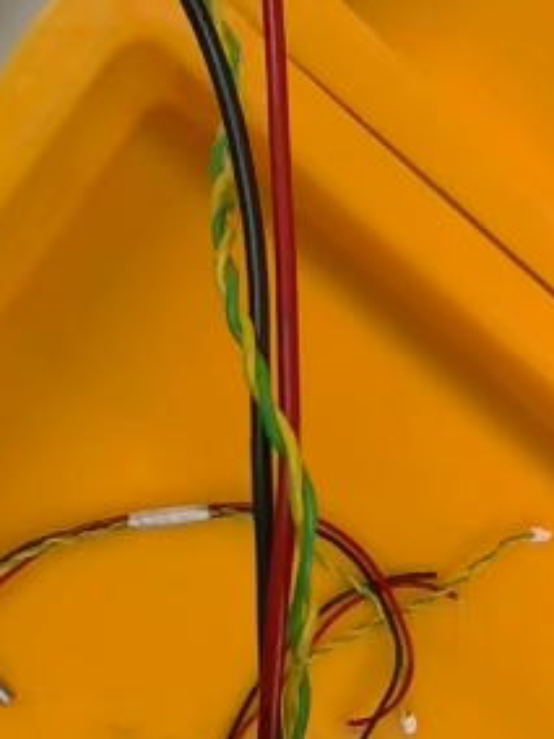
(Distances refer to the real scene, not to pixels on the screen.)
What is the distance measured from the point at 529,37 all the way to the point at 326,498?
0.138 m

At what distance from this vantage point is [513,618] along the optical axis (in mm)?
309

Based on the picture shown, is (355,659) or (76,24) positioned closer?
(76,24)

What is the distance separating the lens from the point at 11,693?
0.307m

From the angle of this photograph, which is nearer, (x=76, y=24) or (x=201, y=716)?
(x=76, y=24)

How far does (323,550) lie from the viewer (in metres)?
0.303

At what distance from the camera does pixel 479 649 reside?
311 mm

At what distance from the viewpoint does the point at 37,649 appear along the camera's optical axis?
30.6 cm

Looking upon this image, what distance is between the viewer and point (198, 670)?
1.010ft

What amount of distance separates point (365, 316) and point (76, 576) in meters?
0.115

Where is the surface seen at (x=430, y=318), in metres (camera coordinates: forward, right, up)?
(0.287, 0.042, 0.013)

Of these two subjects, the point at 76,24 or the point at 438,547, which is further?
the point at 438,547

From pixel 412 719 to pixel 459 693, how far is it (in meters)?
0.017

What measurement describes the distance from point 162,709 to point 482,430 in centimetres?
13.0

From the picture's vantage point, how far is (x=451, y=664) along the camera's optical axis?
1.020 ft

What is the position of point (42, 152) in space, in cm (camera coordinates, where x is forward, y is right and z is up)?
(22.7, -5.0, 4.5)

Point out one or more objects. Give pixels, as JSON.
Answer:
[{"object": "cable", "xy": [277, 472]}]

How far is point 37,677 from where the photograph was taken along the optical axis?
307mm
